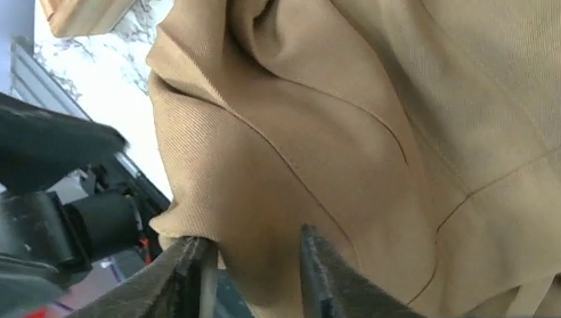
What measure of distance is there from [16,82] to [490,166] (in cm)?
63.1

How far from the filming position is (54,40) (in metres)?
0.541

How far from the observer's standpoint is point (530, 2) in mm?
160

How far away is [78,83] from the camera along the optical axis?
527 mm

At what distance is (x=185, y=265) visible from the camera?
0.106 meters

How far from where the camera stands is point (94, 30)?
0.439 metres

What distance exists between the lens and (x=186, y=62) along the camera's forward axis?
6.14 inches

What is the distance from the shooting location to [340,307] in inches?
3.27

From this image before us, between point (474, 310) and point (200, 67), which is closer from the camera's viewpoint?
point (200, 67)

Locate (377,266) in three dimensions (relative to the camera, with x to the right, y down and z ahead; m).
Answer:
(0.035, 0.038, 0.177)

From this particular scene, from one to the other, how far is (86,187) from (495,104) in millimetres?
468

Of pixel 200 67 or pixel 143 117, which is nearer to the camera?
pixel 200 67

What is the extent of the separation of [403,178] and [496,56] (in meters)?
0.053

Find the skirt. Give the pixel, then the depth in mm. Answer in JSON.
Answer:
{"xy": [496, 65], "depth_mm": 174}

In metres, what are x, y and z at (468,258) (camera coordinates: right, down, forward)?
(0.080, 0.042, 0.209)

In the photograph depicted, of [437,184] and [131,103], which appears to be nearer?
[437,184]

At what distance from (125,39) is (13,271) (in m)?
0.324

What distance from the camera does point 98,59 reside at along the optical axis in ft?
1.593
